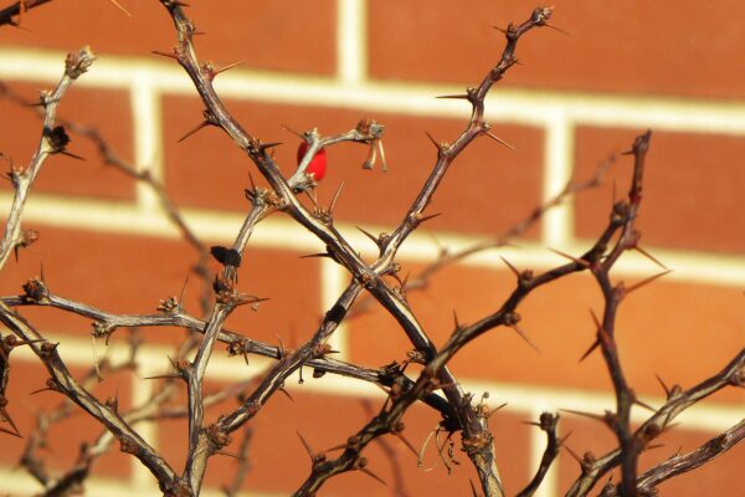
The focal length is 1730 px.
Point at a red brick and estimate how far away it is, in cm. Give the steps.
Position in the image: (366, 191)
Edge pixels: (169, 147), (538, 184)
Span in pixels = √((538 − 169)² + (184 − 147)²) = 371 px
Physical span ≈ 18.9 cm
Distance from the camera = focal length × physical span / span in pixels = 1730 × 18.9 / 371 = 88.1 cm
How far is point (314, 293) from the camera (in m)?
0.905
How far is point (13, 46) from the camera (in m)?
0.907
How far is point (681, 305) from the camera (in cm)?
87.4
